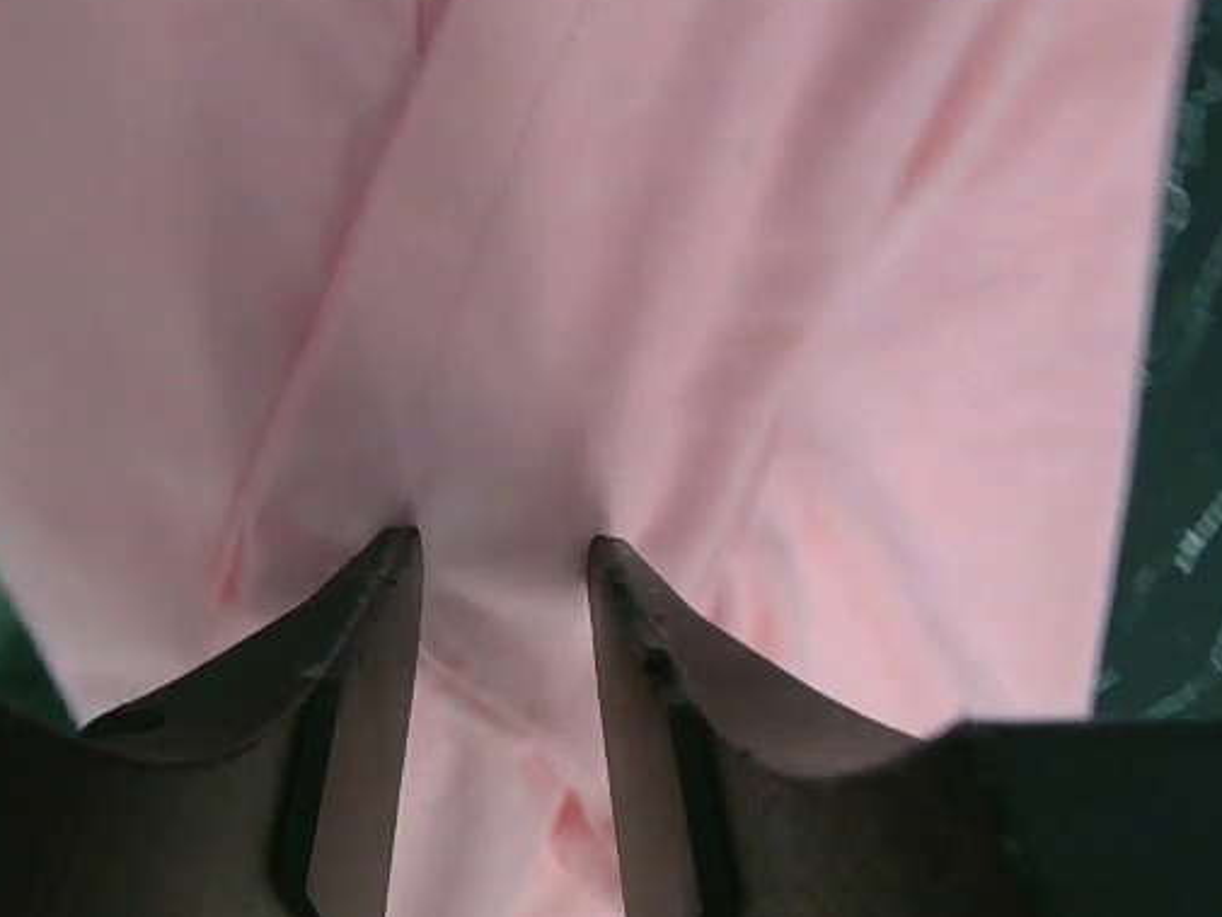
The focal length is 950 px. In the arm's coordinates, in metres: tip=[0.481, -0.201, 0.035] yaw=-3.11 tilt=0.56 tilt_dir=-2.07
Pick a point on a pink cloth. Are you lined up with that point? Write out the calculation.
Pink cloth: at (289, 199)
Where the gripper would land: (494, 542)
Offset right in the picture ≈ -0.028 m
Offset up in the picture ≈ 0.055 m
Picture right, in the arm's axes = (cos(yaw), sin(yaw)) = (cos(-3.11), sin(-3.11)) = (-1.000, -0.032)
Picture up, in the arm's axes = (-sin(yaw), cos(yaw)) = (0.032, -1.000)
Move = offset right × picture right + offset up × picture up = -0.028 × (-1.000, -0.032) + 0.055 × (0.032, -1.000) = (0.030, -0.054) m
New position = tip + move = (0.481, -0.201) + (0.030, -0.054) = (0.511, -0.255) m
Length of the move = √(0.030² + (-0.054)²) = 0.062 m
Lined up (within 0.02 m)? 0.062 ≥ 0.02, so no
